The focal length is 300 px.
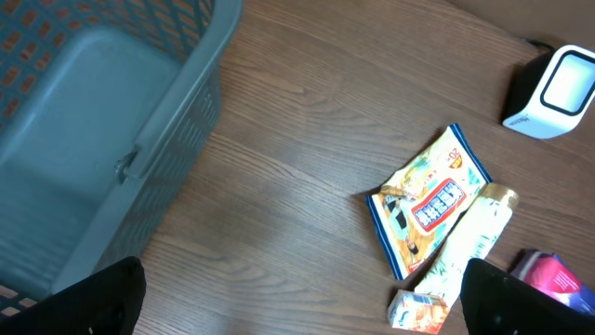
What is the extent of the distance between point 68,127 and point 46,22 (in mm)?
130

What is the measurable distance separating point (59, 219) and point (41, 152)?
9.4cm

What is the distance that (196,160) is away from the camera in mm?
453

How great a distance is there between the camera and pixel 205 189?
0.452 metres

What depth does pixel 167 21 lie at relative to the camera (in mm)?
331

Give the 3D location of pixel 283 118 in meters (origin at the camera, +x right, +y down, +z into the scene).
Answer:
(-0.024, -0.078, 0.473)

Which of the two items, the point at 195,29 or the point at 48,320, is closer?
the point at 48,320

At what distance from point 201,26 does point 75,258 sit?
232mm

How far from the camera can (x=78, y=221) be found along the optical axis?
40.4cm

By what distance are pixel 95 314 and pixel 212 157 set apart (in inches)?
15.60

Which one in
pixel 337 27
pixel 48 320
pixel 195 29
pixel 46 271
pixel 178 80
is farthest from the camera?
pixel 337 27

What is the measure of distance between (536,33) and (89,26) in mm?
705

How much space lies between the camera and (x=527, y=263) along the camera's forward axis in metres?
0.470

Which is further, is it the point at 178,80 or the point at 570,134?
the point at 570,134

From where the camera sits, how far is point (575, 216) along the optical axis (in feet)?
1.690

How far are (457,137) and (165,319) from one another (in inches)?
20.29

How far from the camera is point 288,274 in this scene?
455 millimetres

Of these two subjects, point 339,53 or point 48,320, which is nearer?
point 48,320

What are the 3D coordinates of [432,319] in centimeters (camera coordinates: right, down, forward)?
(19.6, 22.0, 43.7)

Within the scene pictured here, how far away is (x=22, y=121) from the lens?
0.400 meters

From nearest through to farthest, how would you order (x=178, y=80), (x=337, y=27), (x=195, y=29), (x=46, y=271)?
(x=178, y=80) → (x=195, y=29) → (x=46, y=271) → (x=337, y=27)

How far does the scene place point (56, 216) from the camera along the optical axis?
1.317 feet

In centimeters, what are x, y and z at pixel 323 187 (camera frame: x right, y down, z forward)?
(3.9, 3.0, 47.1)
